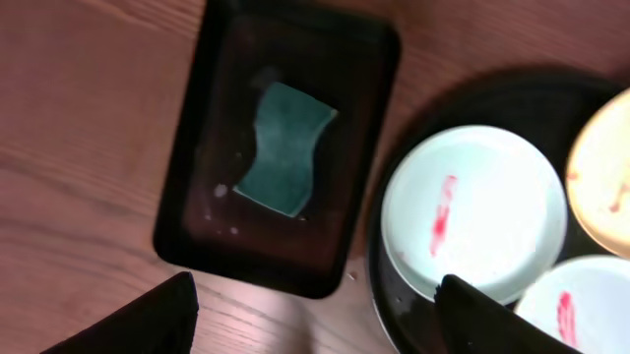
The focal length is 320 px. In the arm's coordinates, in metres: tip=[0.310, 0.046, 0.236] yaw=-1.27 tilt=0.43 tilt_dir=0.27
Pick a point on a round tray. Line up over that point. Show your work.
Round tray: at (395, 296)
Spot straight below the gripper: (313, 202)
Offset right in the picture ≈ 0.088 m
Offset up in the picture ≈ -0.100 m
Picture right, in the arm's axes = (cos(yaw), sin(yaw)) = (cos(-1.27), sin(-1.27)) = (0.296, -0.955)
Picture up, in the arm's axes = (-sin(yaw), cos(yaw)) = (0.955, 0.296)
Move = offset right × picture right + offset up × picture up = 0.088 × (0.296, -0.955) + (-0.100) × (0.955, 0.296) = (-0.069, -0.114) m
Target = tip + move = (0.310, 0.046) + (-0.069, -0.114) = (0.241, -0.068) m
Length of the move = √((-0.069)² + (-0.114)²) = 0.133 m
Lined up to begin with (within 0.02 m)? 0.133 ≥ 0.02, so no
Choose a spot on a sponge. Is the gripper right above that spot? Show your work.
Sponge: at (285, 147)
Spot straight below the gripper: (313, 202)
Offset right in the picture ≈ -0.027 m
Offset up in the picture ≈ 0.055 m
Picture right, in the arm's axes = (cos(yaw), sin(yaw)) = (cos(-1.27), sin(-1.27)) = (0.296, -0.955)
Picture up, in the arm's axes = (-sin(yaw), cos(yaw)) = (0.955, 0.296)
Move = offset right × picture right + offset up × picture up = -0.027 × (0.296, -0.955) + 0.055 × (0.955, 0.296) = (0.045, 0.042) m
Target = tip + move = (0.310, 0.046) + (0.045, 0.042) = (0.355, 0.088) m
Length of the move = √(0.045² + 0.042²) = 0.062 m
Lined up (within 0.02 m)? 0.062 ≥ 0.02, so no
